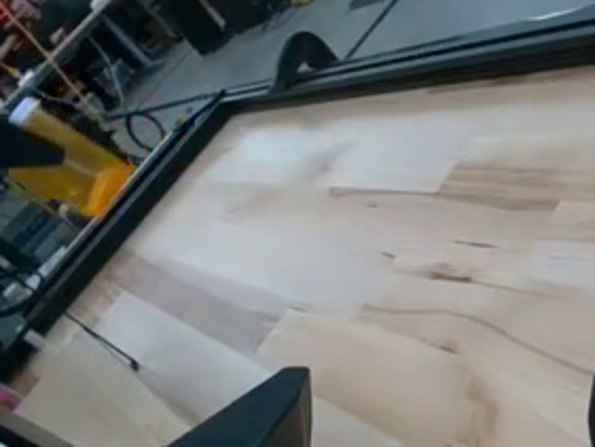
Depth estimate for the surface at (1,20), please. The camera depth at the surface at (1,20) is 4012 mm.
Camera-to-surface at (109,37) range? The distance between the lens and the surface at (109,37) is 4392 mm.
Depth estimate for the surface at (181,331), please. Relative to the camera, the surface at (181,331) sits at a depth of 492 mm.
Compute the depth of the surface at (549,418) in camera coordinates. Seen from the camera, the surface at (549,418) lies at a depth of 227 mm.
How far is the surface at (138,310) beyond the surface at (11,119) as seen from the camera? The surface at (138,310) is more remote from the camera than the surface at (11,119) by 189 mm.
Checking: how far is the surface at (483,198) from my camera right now? From the look of it, the surface at (483,198) is 346 mm from the camera.
